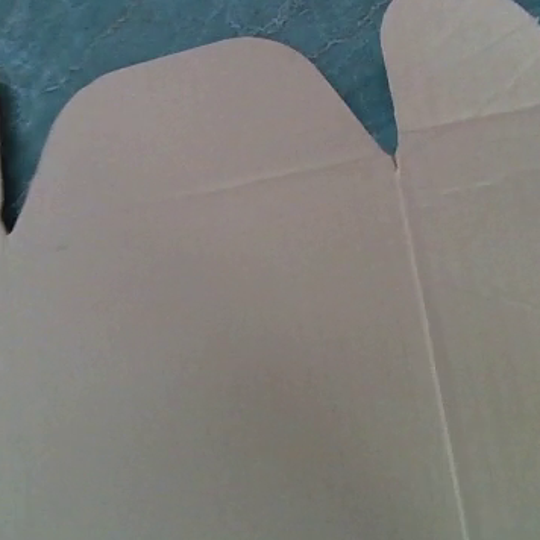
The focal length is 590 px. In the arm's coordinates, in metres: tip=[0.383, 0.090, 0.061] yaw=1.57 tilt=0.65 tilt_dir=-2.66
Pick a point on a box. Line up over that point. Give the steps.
Box: at (223, 340)
Spot straight below the gripper: (328, 373)
Error right in the picture ≈ -0.026 m
Error up in the picture ≈ 0.007 m
Picture right, in the arm's axes = (cos(yaw), sin(yaw)) = (cos(1.57), sin(1.57)) = (0.001, 1.000)
Picture up, in the arm's axes = (-sin(yaw), cos(yaw)) = (-1.000, 0.001)
Move = error right × picture right + error up × picture up = -0.026 × (0.001, 1.000) + 0.007 × (-1.000, 0.001) = (-0.007, -0.026) m
New position = tip + move = (0.383, 0.090) + (-0.007, -0.026) = (0.376, 0.064) m
Distance to move = √((-0.007)² + (-0.026)²) = 0.027 m
Lined up before moving (within 0.02 m)? 0.027 ≥ 0.02, so no
